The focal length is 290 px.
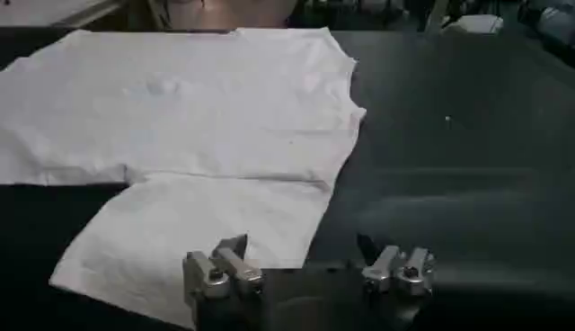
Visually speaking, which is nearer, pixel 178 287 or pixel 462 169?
pixel 178 287

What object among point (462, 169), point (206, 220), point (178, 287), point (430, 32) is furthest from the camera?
point (430, 32)

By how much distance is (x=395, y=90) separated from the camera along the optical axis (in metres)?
0.448

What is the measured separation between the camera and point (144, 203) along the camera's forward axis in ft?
0.897

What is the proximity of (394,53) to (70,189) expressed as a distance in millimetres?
554

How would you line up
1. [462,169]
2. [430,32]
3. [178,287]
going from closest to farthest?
[178,287], [462,169], [430,32]

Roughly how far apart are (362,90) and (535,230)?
0.928 ft

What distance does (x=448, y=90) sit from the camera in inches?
17.62

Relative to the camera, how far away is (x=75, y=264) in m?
0.230

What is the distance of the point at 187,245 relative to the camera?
0.795 feet

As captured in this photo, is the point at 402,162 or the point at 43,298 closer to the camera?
the point at 43,298

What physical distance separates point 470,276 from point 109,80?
1.857ft

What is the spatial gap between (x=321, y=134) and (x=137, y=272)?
24.2 centimetres

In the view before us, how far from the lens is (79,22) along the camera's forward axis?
2.980ft

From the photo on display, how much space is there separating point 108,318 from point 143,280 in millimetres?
32

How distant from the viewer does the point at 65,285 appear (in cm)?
22.0

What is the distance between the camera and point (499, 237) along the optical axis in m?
0.249

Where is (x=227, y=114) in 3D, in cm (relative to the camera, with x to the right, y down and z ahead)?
(-8.5, -7.5, 40.1)

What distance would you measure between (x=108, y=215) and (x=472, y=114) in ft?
1.471

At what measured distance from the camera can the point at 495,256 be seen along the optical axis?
0.236 m

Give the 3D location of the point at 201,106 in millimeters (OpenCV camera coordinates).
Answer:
(-126, -90, 418)

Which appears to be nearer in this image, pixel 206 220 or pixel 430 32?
pixel 206 220

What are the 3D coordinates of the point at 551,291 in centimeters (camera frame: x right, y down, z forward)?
(19.2, 9.0, 21.3)
